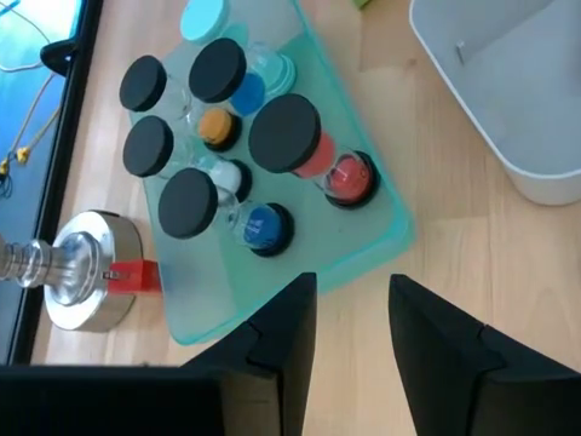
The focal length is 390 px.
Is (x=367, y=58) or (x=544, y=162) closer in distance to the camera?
(x=544, y=162)

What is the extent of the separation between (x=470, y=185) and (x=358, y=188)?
0.077 metres

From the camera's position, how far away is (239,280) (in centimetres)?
34.5

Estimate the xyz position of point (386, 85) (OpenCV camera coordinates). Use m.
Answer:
(0.077, -0.106, 0.309)

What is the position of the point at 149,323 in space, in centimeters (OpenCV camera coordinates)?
(-13.9, 10.5, 39.5)

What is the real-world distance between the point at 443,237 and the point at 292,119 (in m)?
0.128

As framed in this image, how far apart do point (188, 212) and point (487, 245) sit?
190mm

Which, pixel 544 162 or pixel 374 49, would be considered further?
pixel 374 49

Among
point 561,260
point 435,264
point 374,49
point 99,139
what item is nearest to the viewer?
point 561,260

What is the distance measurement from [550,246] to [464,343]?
20.0 cm

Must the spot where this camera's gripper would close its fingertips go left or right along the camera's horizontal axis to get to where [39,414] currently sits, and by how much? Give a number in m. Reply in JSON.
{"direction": "left", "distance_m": 0.040}

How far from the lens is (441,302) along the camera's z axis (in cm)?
8.4

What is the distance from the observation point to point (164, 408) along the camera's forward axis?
0.036 m

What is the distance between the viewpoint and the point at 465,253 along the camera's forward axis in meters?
0.247

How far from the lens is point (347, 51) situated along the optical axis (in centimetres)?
33.8

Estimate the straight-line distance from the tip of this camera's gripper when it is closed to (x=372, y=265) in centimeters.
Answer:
17.7

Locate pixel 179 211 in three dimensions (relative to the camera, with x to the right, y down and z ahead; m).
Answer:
(-0.070, -0.004, 0.255)

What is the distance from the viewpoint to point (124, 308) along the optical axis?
1.352ft

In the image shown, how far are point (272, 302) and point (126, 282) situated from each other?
0.953 feet

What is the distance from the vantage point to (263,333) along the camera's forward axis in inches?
2.73

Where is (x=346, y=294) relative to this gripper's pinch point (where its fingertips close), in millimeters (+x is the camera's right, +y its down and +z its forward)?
(25, 36, 178)

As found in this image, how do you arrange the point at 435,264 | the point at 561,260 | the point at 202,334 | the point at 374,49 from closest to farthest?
the point at 561,260, the point at 435,264, the point at 202,334, the point at 374,49

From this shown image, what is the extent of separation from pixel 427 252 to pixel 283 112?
0.133m

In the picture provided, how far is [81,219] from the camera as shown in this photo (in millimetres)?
439

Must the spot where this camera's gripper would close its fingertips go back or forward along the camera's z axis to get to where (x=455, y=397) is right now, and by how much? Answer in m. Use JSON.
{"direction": "back", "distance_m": 0.045}

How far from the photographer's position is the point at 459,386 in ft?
0.204

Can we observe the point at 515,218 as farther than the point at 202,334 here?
No
